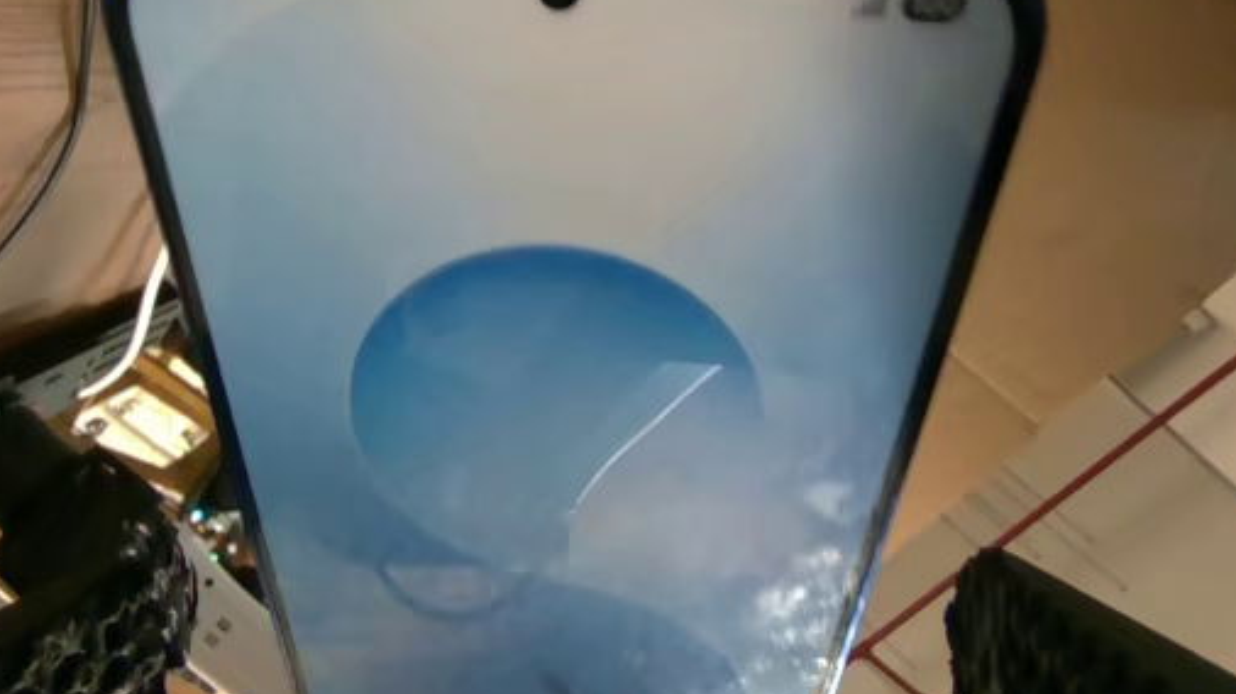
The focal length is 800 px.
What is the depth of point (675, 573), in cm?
9.7
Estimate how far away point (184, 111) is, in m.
0.070
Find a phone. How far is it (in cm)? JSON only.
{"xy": [577, 157], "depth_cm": 7.0}
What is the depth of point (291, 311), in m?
0.079
